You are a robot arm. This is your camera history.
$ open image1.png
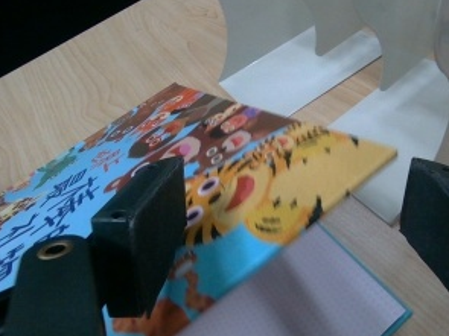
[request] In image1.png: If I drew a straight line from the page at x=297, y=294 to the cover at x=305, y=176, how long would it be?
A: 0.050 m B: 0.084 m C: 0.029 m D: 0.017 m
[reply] B
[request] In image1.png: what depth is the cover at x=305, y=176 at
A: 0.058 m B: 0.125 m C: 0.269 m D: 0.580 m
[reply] B
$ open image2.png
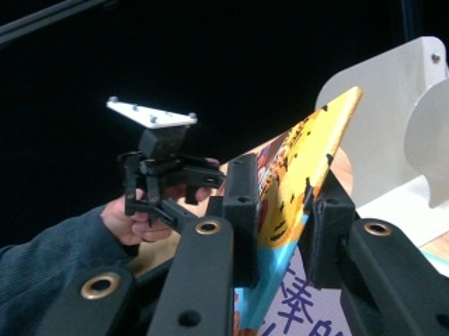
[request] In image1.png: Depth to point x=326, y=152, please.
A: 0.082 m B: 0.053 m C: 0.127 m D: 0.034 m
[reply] C
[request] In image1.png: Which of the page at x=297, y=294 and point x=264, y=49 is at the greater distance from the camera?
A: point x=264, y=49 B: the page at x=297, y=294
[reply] A
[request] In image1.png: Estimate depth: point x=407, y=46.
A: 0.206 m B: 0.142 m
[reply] A
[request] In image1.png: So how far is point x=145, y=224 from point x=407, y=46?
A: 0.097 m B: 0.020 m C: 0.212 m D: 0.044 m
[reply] C
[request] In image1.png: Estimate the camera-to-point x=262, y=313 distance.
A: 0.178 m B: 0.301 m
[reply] A
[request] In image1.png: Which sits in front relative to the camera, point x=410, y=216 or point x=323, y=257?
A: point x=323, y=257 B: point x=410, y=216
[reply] B
